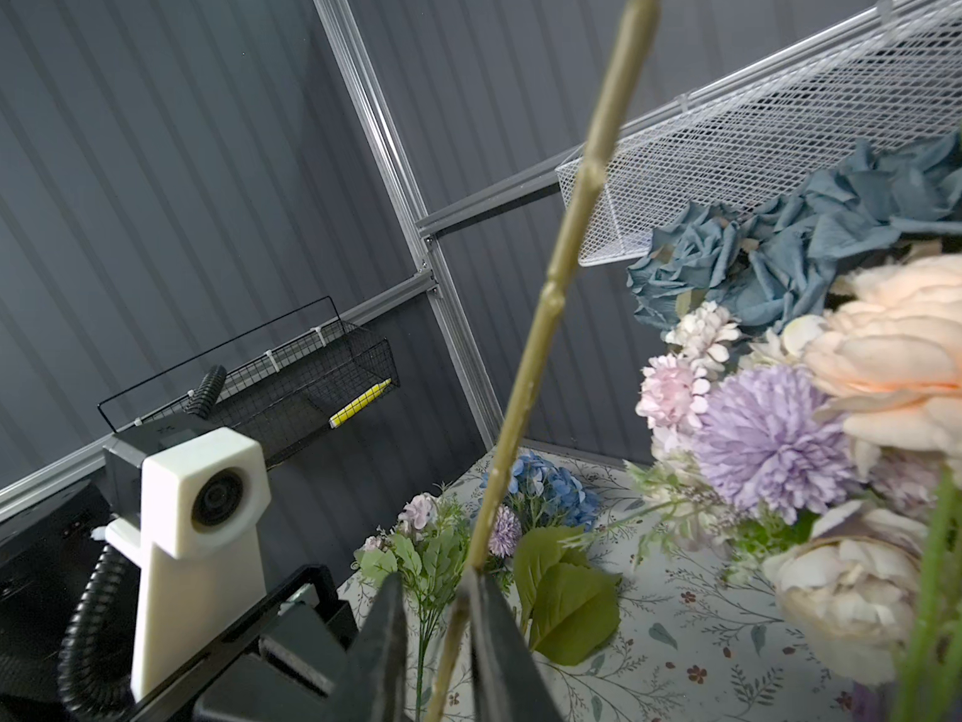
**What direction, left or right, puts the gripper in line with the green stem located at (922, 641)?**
The answer is right.

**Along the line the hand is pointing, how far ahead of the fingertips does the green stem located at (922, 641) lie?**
2.1 cm ahead.

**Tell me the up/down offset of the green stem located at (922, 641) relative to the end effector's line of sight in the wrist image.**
That's 5.2 cm down, gripper frame.

